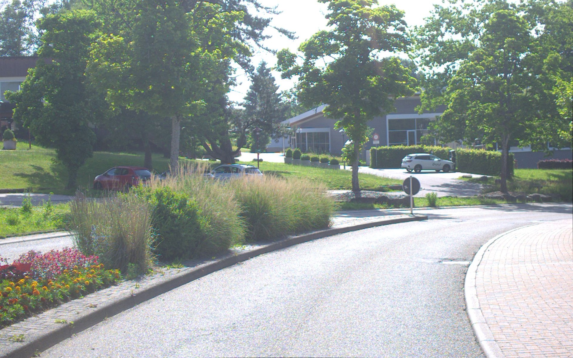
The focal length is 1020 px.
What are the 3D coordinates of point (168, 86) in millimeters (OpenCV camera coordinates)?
(-3616, -2732, 31796)

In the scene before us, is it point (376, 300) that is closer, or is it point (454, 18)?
point (376, 300)

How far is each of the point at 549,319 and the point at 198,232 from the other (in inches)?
244

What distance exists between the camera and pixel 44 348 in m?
8.14

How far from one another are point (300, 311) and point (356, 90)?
33.3 metres

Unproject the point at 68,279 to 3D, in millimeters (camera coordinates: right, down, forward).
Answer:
(-2231, 1065, 10577)

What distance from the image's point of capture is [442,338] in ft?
30.1

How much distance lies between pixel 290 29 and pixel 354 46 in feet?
96.4

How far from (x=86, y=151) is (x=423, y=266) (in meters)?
37.2

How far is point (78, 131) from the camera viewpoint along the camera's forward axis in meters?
50.9

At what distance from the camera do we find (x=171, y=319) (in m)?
10.3

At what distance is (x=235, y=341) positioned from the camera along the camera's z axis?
9.05m

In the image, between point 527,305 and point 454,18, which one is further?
point 454,18

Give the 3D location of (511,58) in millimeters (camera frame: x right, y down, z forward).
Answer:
(13011, -6679, 58662)

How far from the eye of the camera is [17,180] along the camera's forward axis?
5368 cm

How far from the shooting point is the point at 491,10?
232ft

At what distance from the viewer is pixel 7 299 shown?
9.28 metres

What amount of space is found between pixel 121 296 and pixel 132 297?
16 cm

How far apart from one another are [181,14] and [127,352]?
873 inches

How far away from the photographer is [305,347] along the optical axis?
873cm

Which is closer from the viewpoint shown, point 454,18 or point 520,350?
point 520,350

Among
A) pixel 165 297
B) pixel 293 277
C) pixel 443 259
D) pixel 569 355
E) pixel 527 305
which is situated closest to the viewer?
pixel 569 355

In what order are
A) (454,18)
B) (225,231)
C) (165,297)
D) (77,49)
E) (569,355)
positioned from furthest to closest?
1. (454,18)
2. (77,49)
3. (225,231)
4. (165,297)
5. (569,355)
